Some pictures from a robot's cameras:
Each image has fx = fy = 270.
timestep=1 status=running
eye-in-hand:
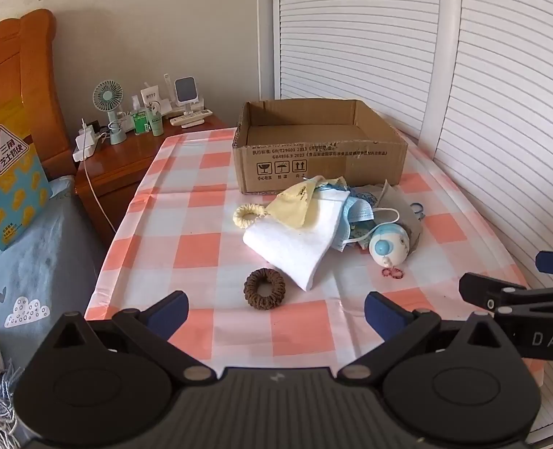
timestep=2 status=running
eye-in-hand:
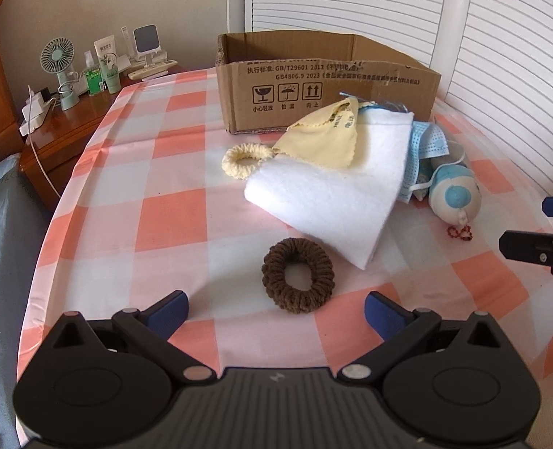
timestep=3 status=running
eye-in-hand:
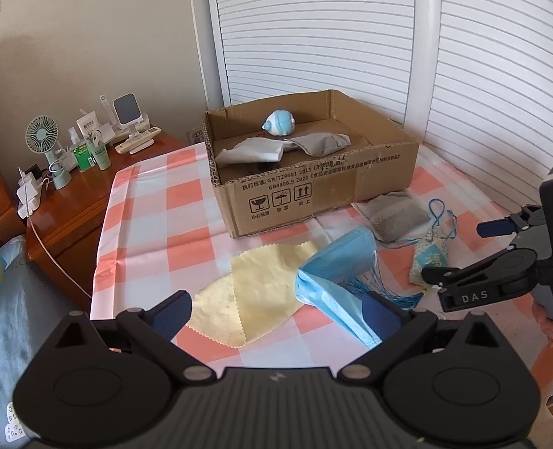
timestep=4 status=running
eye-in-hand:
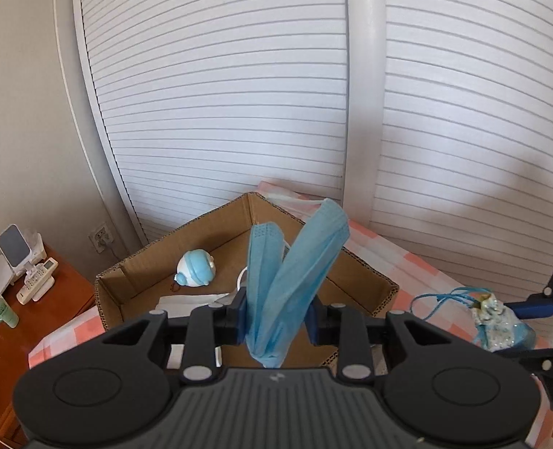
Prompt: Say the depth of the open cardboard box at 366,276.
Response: About 25.5 cm.

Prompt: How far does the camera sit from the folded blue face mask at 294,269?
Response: About 11.7 cm.

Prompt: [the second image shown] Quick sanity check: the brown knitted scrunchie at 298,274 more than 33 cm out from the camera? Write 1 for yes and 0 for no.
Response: 0

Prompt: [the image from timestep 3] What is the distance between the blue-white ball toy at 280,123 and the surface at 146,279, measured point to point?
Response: About 30.4 cm.

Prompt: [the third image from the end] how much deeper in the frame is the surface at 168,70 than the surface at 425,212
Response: About 39.8 cm.

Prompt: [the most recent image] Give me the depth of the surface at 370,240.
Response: About 38.3 cm.

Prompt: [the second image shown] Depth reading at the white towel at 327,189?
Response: About 16.2 cm.

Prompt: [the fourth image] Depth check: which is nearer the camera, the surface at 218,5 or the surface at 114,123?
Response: The surface at 218,5.

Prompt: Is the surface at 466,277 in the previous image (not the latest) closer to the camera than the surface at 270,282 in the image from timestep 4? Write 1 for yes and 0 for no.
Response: 0

